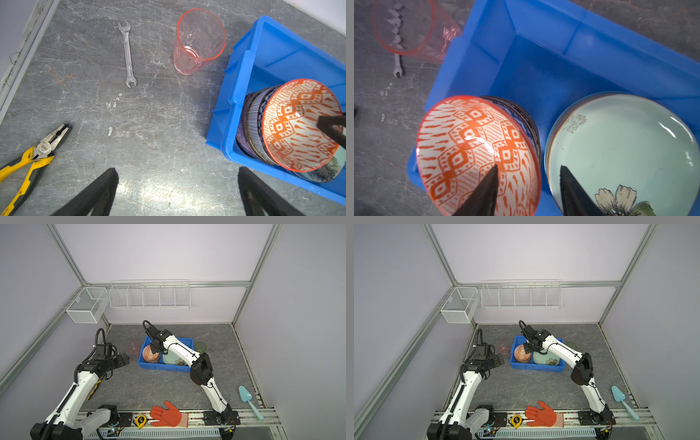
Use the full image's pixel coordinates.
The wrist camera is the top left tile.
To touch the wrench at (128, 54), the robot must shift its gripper 9.5 centimeters to the left, 6.4 centimeters up and 21.6 centimeters forward.
